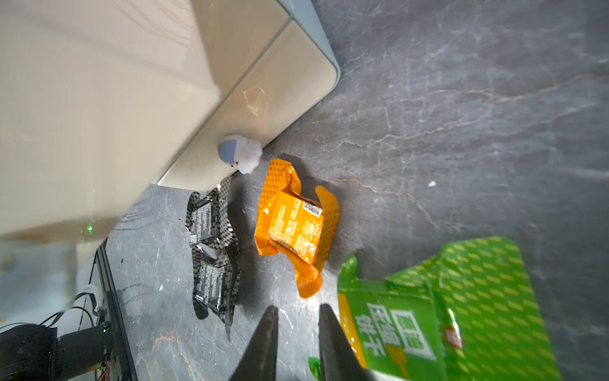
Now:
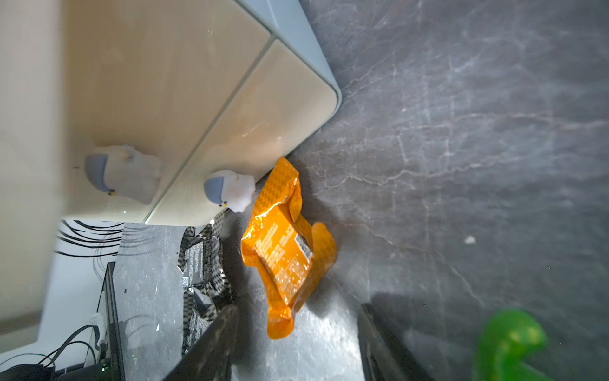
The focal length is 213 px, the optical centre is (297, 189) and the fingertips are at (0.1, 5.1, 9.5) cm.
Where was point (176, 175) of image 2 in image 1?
[191, 140]
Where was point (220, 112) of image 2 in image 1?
[240, 80]
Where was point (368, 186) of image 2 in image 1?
[359, 148]
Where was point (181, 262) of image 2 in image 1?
[188, 222]
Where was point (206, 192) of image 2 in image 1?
[220, 153]
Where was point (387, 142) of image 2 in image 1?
[376, 112]
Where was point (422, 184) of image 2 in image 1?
[400, 145]
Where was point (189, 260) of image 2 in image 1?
[196, 220]
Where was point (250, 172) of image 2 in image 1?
[257, 138]
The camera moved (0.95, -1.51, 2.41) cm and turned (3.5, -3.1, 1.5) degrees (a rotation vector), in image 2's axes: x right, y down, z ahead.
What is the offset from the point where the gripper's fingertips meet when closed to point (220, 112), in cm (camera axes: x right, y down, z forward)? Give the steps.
In image 1: (240, 80)
Lens distortion: small
Without the rotation = (240, 80) rotated by (-3.5, 3.1, -1.5) degrees = (251, 99)
Shift in x = 251 − 220 = 31 px
Pixels from centre = 251 − 297 = -46 px
Depth = (focal length × move right − pixels from centre × move ahead) / shift = (213 × 0.95 − (-46) × 2.41) / 31 = (202.35 − (-110.86)) / 31 = 313.21 / 31 = 10.1 cm
Right of the camera ≈ -3.7 cm
Down from the camera ≈ -3.4 cm
Offset = (right, down, depth) − fingertips = (-3.7, -3.4, 10.1) − (0.1, 5.1, 9.5) = (-3.8, -8.5, 0.6) cm
Is that point where the fingertips would close? no
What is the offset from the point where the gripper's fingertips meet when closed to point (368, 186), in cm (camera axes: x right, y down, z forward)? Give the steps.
In image 1: (359, 148)
Lens distortion: small, but non-square pixels can throw off triangulation
Estimated depth ≈ 10.6 cm
Right of the camera = (x − centre x) × depth / focal length = (368 − 297) × 10.6 / 213 = 3.5 cm
Down from the camera = (y − centre y) × depth / focal length = (186 − 189) × 10.6 / 213 = -0.1 cm
Offset = (right, down, depth) − fingertips = (3.5, -0.1, 10.6) − (0.1, 5.1, 9.5) = (3.4, -5.2, 1.1) cm
Is that point where the fingertips would close? no
